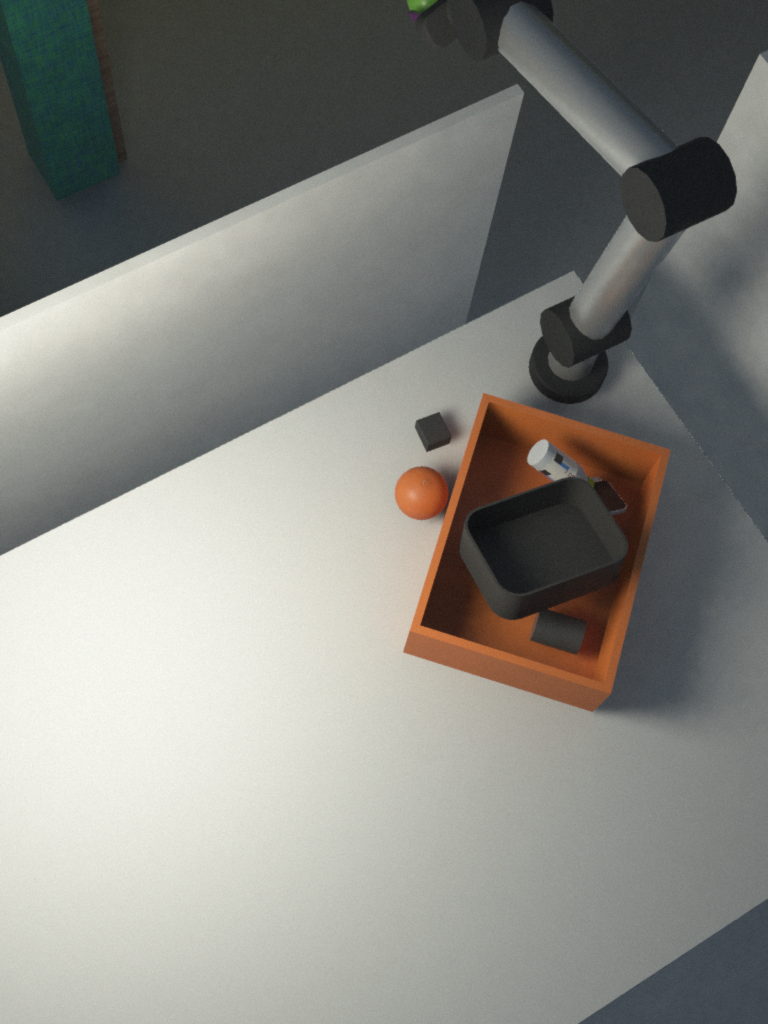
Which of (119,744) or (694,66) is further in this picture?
(694,66)

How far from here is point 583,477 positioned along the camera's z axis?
2051mm

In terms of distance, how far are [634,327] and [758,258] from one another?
513mm

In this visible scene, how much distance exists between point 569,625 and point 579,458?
0.959 ft

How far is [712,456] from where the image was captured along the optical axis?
268.5 centimetres

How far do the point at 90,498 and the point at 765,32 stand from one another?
231.4 cm

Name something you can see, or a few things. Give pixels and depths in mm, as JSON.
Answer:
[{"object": "bin", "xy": [542, 547], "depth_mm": 2001}, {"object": "cylinder", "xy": [558, 631], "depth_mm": 2000}]

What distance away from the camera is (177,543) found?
81.40 inches

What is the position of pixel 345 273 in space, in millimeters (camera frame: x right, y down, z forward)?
(-69, -426, 2390)

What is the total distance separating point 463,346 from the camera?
2225 mm

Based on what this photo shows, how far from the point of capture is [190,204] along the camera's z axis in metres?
3.344

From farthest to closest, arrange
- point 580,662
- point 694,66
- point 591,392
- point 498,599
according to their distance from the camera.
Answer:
1. point 694,66
2. point 591,392
3. point 580,662
4. point 498,599

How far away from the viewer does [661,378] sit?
272.2 cm

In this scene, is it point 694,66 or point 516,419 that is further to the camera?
point 694,66

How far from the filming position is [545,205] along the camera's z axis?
134.43 inches

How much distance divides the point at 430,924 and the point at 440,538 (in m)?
0.550

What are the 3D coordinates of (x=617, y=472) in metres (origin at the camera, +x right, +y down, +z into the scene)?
(0.375, -0.063, 2.146)

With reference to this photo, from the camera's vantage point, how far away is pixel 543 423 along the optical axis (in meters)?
2.069
